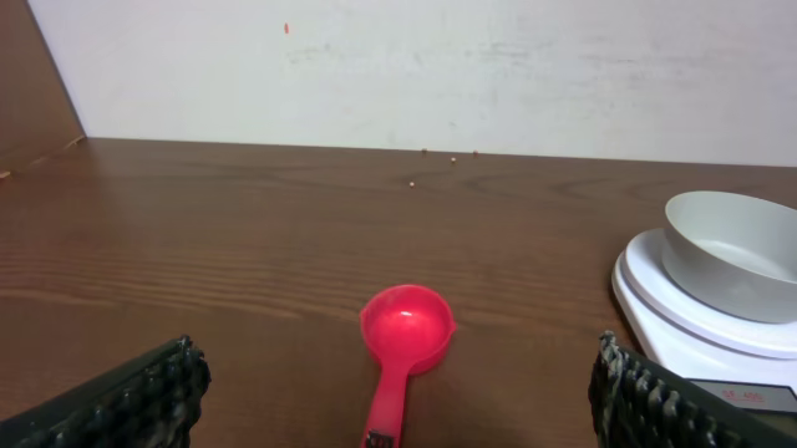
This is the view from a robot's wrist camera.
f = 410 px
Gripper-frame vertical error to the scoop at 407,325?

5.0 inches down

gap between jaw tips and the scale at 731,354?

11.3 inches

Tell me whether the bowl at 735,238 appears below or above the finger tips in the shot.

above

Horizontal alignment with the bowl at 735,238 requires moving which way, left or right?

right

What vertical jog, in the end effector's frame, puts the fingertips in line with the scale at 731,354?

4.9 inches down

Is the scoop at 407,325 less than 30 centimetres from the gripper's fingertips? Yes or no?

yes

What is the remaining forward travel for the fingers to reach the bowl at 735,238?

8.9 inches

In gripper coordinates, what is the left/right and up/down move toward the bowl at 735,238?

11.0 inches right, 3.4 inches down

